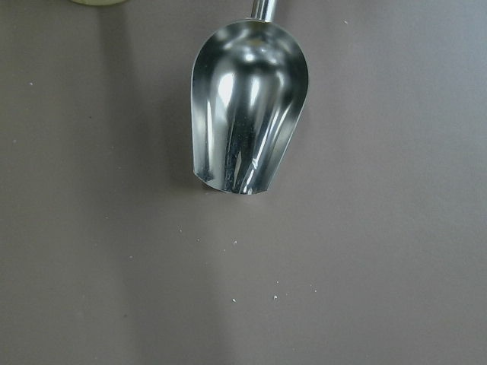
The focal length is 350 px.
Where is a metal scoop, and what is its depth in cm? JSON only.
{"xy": [249, 87], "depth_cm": 30.5}
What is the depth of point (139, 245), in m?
0.339
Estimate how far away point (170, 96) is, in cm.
33.2
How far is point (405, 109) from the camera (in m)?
0.324
